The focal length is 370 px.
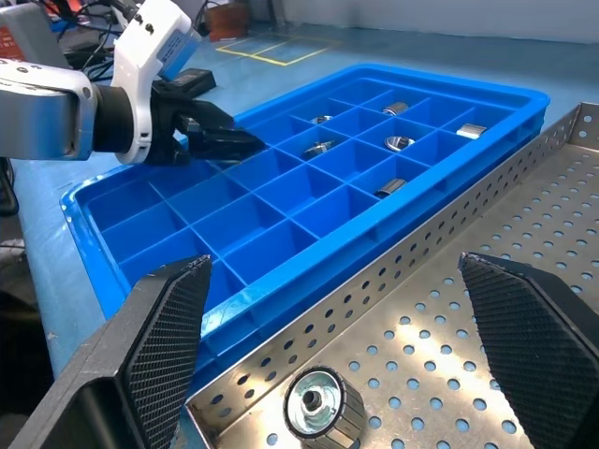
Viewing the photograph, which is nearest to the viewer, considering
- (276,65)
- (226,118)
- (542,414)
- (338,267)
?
(542,414)

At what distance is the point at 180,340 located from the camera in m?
0.078

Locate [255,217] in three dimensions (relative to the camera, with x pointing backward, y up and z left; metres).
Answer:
(-0.297, 0.005, 0.031)

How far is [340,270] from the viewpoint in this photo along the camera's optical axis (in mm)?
213

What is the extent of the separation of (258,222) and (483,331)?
0.222 metres

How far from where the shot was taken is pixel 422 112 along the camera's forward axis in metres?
0.376

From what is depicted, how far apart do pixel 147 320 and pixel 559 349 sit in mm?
73

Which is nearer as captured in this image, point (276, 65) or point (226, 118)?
point (226, 118)

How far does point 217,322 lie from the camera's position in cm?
17.3

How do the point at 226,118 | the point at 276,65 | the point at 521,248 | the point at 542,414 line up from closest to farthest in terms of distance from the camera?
the point at 542,414 → the point at 521,248 → the point at 226,118 → the point at 276,65

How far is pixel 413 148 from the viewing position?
311mm

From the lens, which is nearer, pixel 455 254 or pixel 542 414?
pixel 542 414

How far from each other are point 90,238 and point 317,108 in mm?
274

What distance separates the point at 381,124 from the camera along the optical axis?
0.348m

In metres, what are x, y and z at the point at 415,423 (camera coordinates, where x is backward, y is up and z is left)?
(-0.185, -0.101, -0.061)

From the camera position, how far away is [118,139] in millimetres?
259

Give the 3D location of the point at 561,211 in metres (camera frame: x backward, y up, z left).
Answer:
(-0.274, 0.009, -0.200)

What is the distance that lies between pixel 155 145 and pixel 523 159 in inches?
11.29

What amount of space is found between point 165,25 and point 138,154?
89 millimetres

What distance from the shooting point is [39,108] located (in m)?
0.211

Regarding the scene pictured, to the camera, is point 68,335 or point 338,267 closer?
point 338,267

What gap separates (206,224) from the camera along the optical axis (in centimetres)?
26.9

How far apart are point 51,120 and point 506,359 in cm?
25.4
